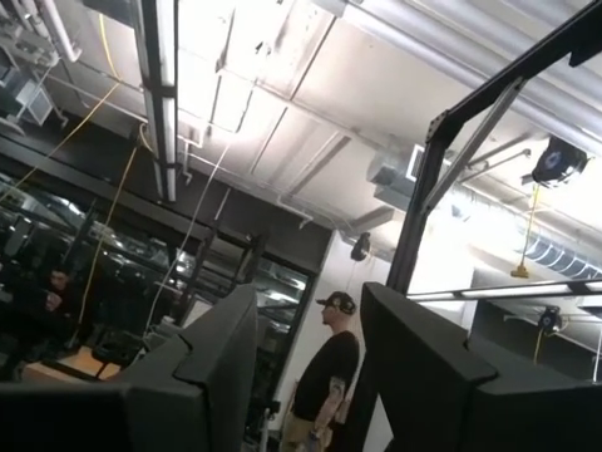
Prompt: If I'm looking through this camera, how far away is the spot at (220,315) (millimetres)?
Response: 82 millimetres

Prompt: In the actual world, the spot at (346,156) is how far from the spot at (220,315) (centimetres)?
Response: 381.0 centimetres

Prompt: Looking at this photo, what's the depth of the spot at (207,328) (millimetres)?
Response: 76 millimetres

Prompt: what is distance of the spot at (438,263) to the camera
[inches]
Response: 170.2 inches

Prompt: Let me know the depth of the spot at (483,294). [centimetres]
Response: 357.9 centimetres

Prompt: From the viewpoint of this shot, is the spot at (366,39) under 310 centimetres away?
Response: Yes

